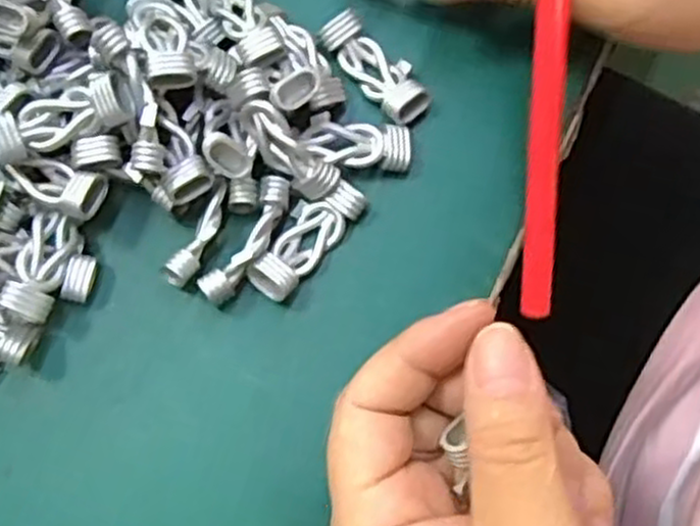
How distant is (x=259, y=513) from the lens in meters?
0.236

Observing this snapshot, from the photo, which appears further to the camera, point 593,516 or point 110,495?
point 110,495

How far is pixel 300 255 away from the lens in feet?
0.832

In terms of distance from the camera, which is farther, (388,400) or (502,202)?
(502,202)

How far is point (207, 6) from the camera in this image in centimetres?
27.0

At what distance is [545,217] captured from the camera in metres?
0.255

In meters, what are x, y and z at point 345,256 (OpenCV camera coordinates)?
(-0.002, -0.002, 0.259)

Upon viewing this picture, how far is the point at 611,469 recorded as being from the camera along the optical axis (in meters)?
0.353

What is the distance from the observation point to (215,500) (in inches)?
9.35

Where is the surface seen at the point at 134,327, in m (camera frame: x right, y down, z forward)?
(-0.070, 0.021, 0.252)

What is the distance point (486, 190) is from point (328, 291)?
0.063 metres

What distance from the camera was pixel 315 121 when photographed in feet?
0.850

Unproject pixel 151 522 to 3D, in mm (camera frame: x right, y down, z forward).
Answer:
(-60, 78, 236)

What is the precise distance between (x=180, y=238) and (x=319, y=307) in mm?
52

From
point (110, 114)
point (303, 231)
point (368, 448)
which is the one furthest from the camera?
point (303, 231)

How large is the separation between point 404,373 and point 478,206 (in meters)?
0.082

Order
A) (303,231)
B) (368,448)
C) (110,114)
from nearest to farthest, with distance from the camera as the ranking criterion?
1. (368,448)
2. (110,114)
3. (303,231)

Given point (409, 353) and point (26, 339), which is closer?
point (409, 353)

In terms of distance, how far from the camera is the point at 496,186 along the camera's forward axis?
26.4 centimetres

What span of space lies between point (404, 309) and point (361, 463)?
2.77 inches

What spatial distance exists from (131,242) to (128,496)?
8.0cm

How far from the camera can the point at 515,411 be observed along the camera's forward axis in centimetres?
18.6

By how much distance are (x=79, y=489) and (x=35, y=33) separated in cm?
14.2
